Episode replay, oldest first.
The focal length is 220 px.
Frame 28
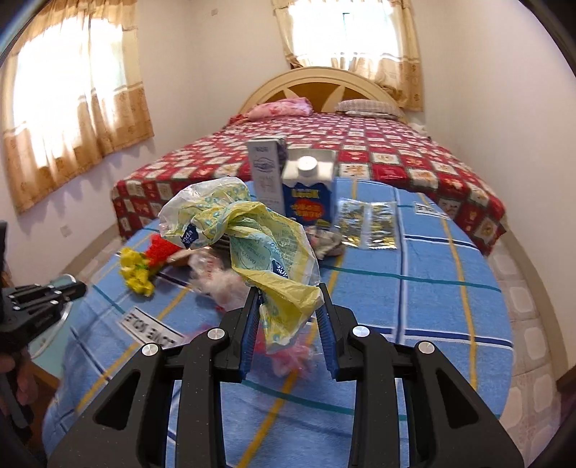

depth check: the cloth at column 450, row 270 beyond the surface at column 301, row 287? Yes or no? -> yes
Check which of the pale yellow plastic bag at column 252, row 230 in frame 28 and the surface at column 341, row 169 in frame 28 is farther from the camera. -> surface at column 341, row 169 in frame 28
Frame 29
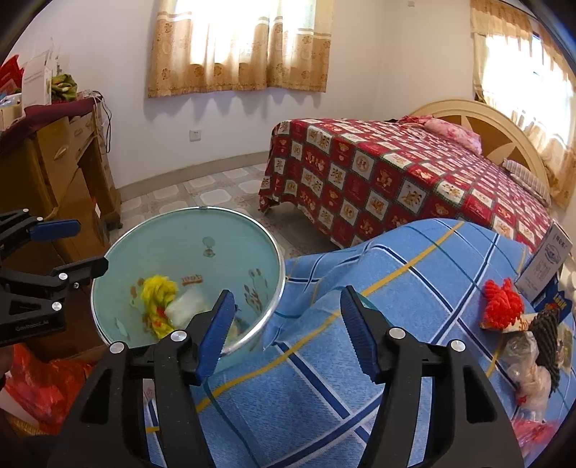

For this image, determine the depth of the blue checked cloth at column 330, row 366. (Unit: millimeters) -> 133
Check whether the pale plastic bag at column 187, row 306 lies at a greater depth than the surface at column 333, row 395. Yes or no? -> yes
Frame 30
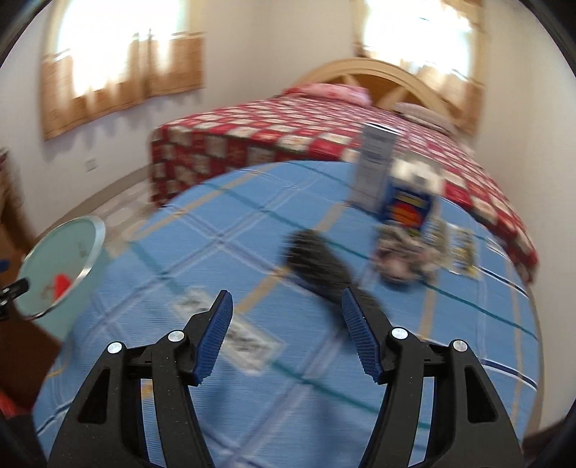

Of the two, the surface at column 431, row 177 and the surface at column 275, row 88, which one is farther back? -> surface at column 275, row 88
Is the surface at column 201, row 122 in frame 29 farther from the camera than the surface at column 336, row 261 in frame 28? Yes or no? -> yes
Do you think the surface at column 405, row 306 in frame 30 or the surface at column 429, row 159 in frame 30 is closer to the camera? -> surface at column 405, row 306 in frame 30
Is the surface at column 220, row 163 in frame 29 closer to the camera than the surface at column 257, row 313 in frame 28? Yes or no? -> no
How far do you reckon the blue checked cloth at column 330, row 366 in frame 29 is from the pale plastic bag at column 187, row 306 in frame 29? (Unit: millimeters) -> 251
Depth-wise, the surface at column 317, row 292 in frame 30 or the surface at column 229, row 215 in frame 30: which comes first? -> surface at column 317, row 292 in frame 30
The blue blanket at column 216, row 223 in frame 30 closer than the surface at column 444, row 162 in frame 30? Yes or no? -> yes
